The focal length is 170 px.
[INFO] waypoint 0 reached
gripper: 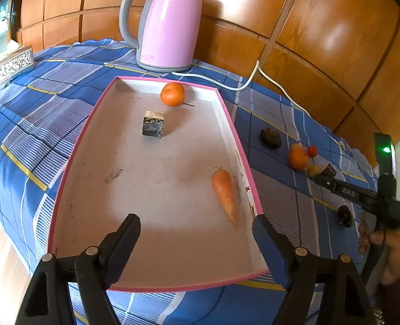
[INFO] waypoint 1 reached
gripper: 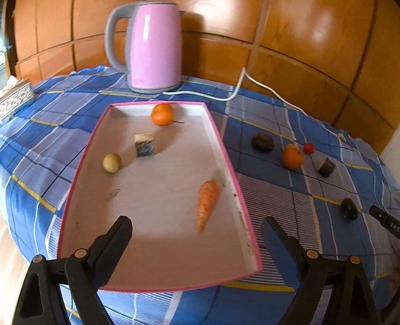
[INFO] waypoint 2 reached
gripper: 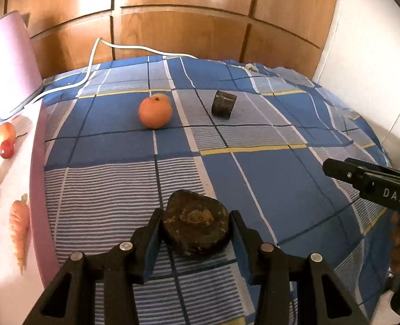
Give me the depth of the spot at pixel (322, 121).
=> 0.294 metres
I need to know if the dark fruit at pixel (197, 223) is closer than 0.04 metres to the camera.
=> no
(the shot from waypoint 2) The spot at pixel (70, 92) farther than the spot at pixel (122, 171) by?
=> 0.089 metres
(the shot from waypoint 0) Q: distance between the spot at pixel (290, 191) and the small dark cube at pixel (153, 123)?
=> 0.213 metres
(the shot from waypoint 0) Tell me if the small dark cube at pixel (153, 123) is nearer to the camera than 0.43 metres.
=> yes
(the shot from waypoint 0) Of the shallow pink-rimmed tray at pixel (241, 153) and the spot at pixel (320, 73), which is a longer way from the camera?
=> the spot at pixel (320, 73)
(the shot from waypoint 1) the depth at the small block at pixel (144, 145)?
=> 0.212 metres
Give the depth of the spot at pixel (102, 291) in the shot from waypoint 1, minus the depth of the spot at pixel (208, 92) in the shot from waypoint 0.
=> -0.177 metres
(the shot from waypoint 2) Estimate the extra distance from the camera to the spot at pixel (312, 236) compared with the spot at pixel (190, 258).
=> 0.026 metres
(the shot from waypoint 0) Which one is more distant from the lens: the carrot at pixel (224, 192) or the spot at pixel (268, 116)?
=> the spot at pixel (268, 116)
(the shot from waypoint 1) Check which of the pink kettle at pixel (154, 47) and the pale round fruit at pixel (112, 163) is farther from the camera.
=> the pink kettle
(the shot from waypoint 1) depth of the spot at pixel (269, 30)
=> 0.360 metres
